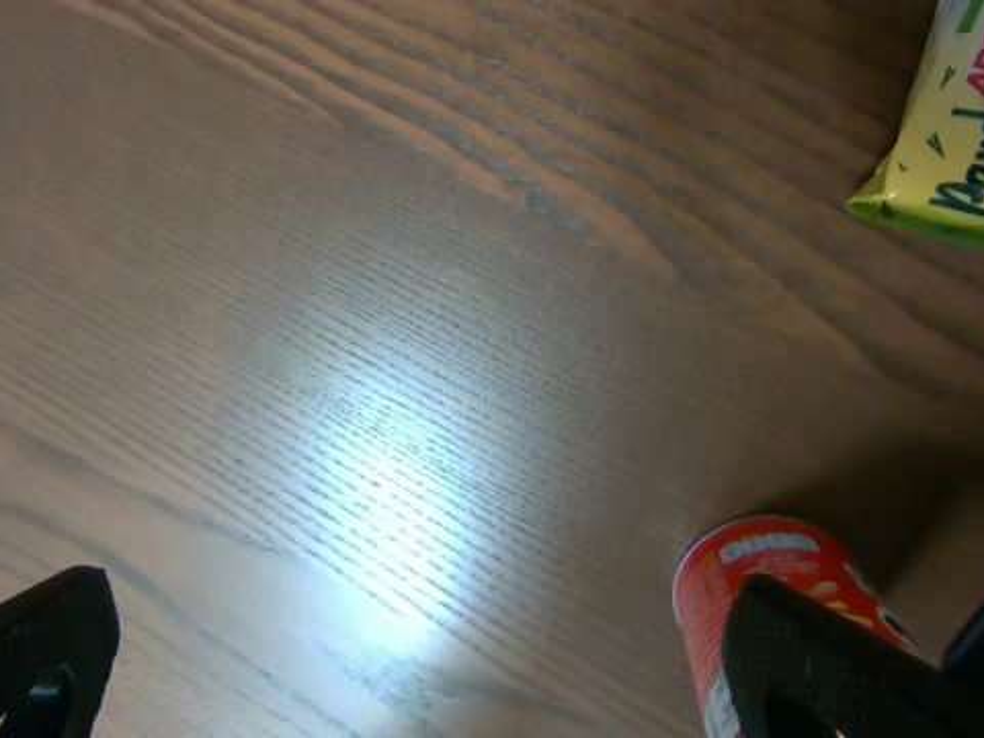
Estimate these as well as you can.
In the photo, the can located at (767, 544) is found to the right of the gripper.
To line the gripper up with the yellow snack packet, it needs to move 161 millimetres right.
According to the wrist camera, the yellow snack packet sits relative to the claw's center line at 36 millimetres up.
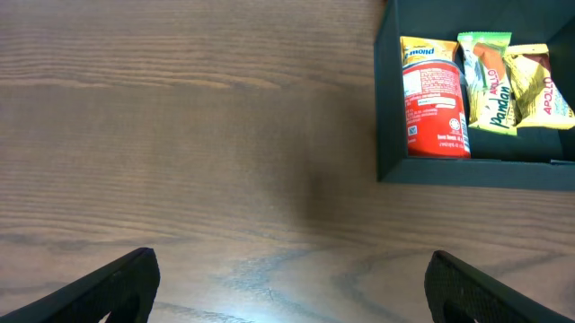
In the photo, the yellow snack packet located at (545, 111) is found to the right of the gripper.
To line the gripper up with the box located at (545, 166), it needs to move 203 millimetres right.
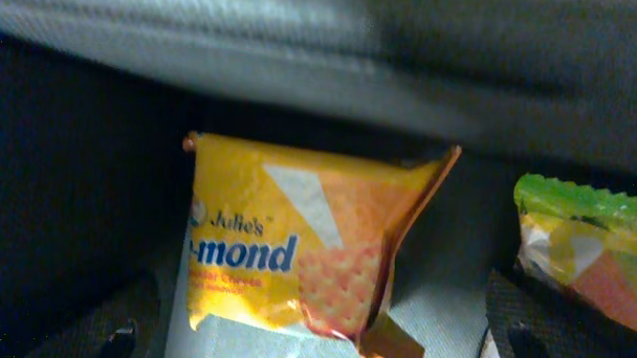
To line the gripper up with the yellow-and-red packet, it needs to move 3 millimetres left.
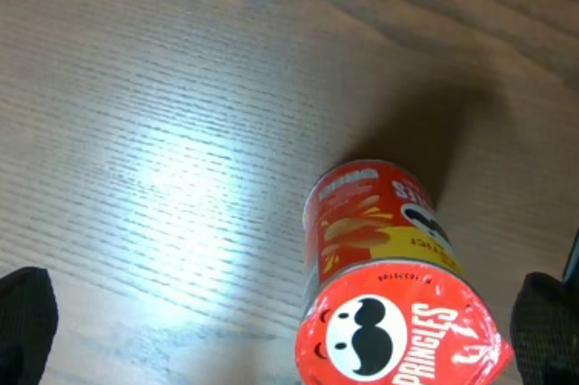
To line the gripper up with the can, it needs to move 42 millimetres right.
